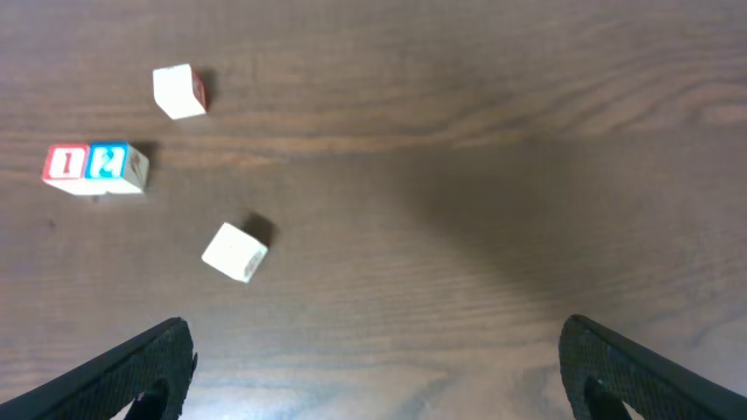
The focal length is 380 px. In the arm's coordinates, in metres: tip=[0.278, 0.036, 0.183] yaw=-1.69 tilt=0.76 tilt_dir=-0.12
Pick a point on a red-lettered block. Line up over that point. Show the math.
Red-lettered block: at (63, 175)
Spot straight below the gripper: (372, 341)
Offset right in the picture: about -0.232 m
Offset up in the picture: about 0.116 m
Picture right, in the arm's axes = (cos(yaw), sin(yaw)) = (cos(-1.69), sin(-1.69)) = (-0.119, -0.993)
Picture up, in the arm's axes = (-sin(yaw), cos(yaw)) = (0.993, -0.119)
Move = offset right * picture right + offset up * picture up = -0.232 * (-0.119, -0.993) + 0.116 * (0.993, -0.119) = (0.143, 0.217) m
New position = tip + move = (0.278, 0.036) + (0.143, 0.217) = (0.421, 0.253) m
Length of the move = sqrt(0.143^2 + 0.217^2) = 0.260 m
Lined up to begin with (within 0.02 m)? 0.260 >= 0.02, so no
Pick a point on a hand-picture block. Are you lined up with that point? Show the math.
Hand-picture block: at (99, 168)
Spot straight below the gripper: (372, 341)
Offset right in the picture: about -0.206 m
Offset up in the picture: about 0.122 m
Picture right, in the arm's axes = (cos(yaw), sin(yaw)) = (cos(-1.69), sin(-1.69)) = (-0.119, -0.993)
Picture up, in the arm's axes = (-sin(yaw), cos(yaw)) = (0.993, -0.119)
Move = offset right * picture right + offset up * picture up = -0.206 * (-0.119, -0.993) + 0.122 * (0.993, -0.119) = (0.146, 0.190) m
New position = tip + move = (0.278, 0.036) + (0.146, 0.190) = (0.424, 0.226) m
Length of the move = sqrt(0.146^2 + 0.190^2) = 0.240 m
Lined up (within 0.02 m)? 0.240 >= 0.02, so no
